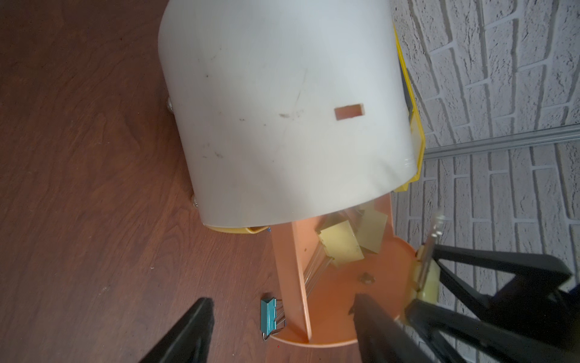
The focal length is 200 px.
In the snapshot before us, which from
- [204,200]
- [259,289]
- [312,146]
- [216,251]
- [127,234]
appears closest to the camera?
[312,146]

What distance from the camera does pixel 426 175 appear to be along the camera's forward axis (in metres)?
0.792

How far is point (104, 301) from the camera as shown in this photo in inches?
8.81

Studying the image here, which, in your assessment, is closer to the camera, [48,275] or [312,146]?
[312,146]

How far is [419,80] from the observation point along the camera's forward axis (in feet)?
1.807

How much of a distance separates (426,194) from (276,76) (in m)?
0.846

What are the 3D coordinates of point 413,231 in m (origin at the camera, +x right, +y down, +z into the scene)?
(0.478, 0.162, 0.764)

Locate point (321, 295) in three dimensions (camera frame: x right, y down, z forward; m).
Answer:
(0.033, 0.098, 0.194)

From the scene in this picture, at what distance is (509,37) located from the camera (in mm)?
412

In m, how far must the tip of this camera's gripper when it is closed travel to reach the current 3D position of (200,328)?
0.037

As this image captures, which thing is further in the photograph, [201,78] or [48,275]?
[48,275]

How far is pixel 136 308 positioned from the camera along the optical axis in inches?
9.57

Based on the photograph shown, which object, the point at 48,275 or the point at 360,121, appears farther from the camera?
the point at 48,275

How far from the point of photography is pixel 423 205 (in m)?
0.769

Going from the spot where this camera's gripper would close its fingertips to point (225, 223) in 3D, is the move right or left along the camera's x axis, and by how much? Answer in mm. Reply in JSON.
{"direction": "left", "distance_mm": 49}

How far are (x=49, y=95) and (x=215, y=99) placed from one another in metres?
0.200

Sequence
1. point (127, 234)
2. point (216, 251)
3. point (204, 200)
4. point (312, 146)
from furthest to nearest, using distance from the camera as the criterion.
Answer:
point (216, 251) → point (127, 234) → point (204, 200) → point (312, 146)

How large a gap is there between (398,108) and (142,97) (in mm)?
293

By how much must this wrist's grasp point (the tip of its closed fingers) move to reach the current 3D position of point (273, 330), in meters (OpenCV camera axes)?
(-0.023, 0.200, 0.280)

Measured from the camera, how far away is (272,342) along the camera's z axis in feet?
1.244

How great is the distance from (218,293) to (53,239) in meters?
0.200

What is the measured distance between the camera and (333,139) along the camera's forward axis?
0.131 meters

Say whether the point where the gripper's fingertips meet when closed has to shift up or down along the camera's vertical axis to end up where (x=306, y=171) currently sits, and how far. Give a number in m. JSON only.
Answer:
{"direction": "up", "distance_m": 0.059}

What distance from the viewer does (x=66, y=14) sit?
0.214 m

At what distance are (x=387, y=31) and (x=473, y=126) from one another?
2.333ft

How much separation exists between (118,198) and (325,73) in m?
0.259

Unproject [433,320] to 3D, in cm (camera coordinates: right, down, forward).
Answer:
(8.9, 7.6, 12.2)
